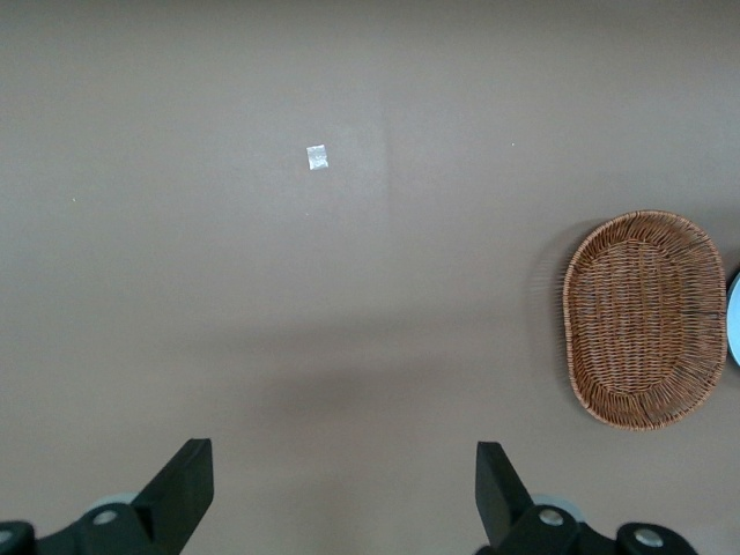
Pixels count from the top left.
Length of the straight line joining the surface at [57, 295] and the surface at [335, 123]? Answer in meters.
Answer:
around 0.431 m
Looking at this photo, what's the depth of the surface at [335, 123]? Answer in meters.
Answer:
around 0.581 m
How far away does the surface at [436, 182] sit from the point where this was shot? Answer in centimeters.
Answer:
around 59.7 cm
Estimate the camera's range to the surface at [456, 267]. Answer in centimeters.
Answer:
around 61.0 cm
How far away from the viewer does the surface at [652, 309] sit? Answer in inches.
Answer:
around 24.8 in
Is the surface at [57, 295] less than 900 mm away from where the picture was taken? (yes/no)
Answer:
yes
